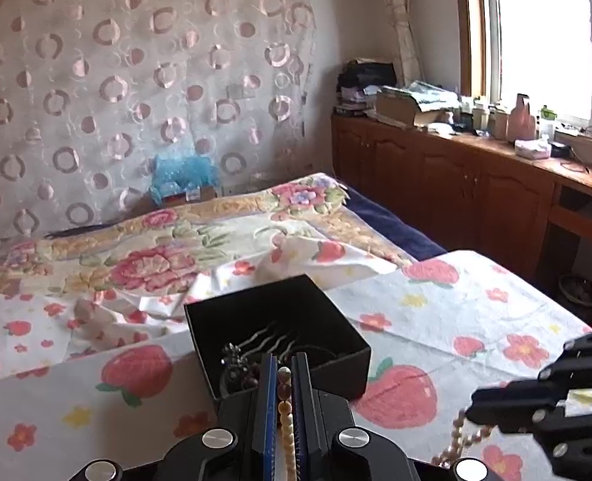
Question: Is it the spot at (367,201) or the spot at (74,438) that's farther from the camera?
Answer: I think the spot at (367,201).

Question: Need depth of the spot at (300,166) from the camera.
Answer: It's 2.31 meters away.

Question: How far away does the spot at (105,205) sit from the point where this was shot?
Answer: The camera is 1.94 meters from the spot at (105,205).

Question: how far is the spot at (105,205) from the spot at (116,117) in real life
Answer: About 0.50 meters, straight-line.

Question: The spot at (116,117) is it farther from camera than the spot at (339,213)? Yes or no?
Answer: yes

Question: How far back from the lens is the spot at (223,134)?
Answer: About 2.11 meters.

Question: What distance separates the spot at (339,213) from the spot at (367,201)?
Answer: My estimate is 0.15 meters.

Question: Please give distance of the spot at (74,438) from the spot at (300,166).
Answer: ~2.16 meters

